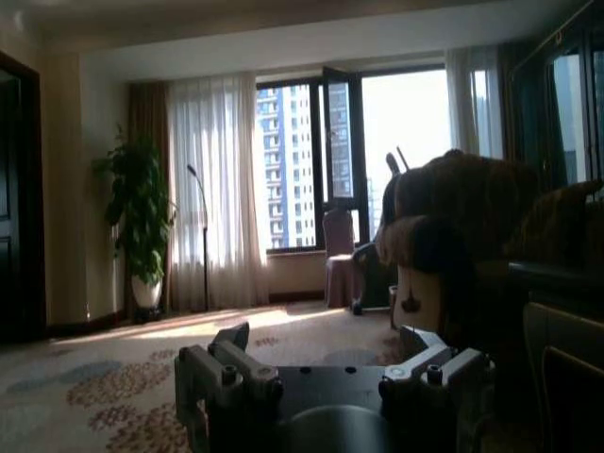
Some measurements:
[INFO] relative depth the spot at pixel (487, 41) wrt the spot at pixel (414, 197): 1.7 m
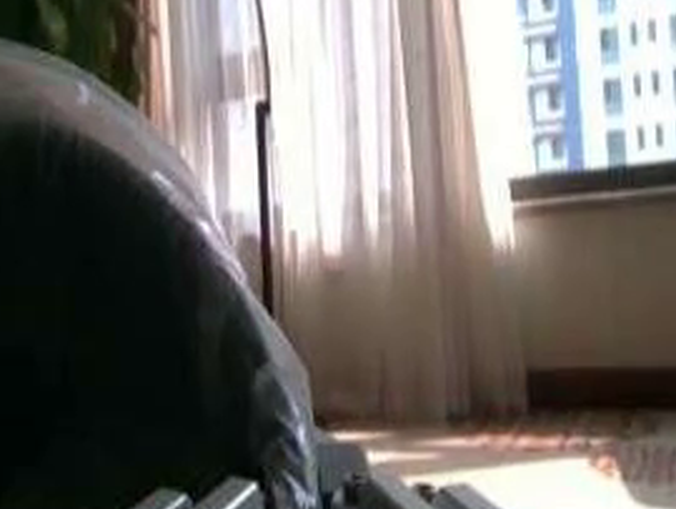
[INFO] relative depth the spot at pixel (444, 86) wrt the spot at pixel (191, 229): 2.3 m
